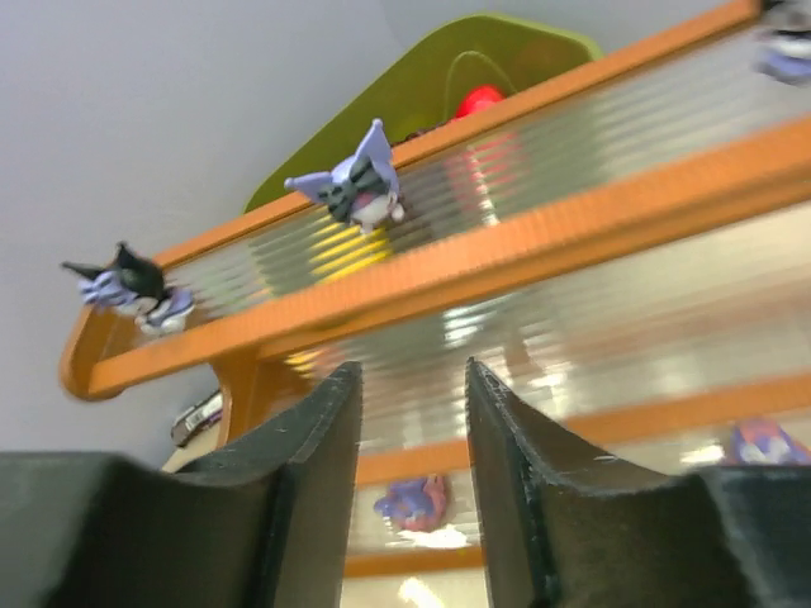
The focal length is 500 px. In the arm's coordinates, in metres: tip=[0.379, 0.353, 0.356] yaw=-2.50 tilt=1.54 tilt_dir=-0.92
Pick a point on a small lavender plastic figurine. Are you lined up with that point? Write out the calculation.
Small lavender plastic figurine: at (131, 288)
Going straight down, the gripper lands at: (454, 416)
Offset right in the picture ≈ -0.167 m
Offset up in the picture ≈ 0.095 m
Picture right, in the arm's axes = (cos(yaw), sin(yaw)) = (cos(-2.50), sin(-2.50)) = (-0.801, -0.598)
Picture up, in the arm's axes = (-sin(yaw), cos(yaw)) = (0.598, -0.801)
Move = offset right × picture right + offset up × picture up = -0.167 × (-0.801, -0.598) + 0.095 × (0.598, -0.801) = (0.191, 0.024) m
New position = tip + move = (0.379, 0.353) + (0.191, 0.024) = (0.570, 0.377) m
Length of the move = √(0.191² + 0.024²) = 0.193 m
Lined up (within 0.02 m)? 0.193 ≥ 0.02, so no
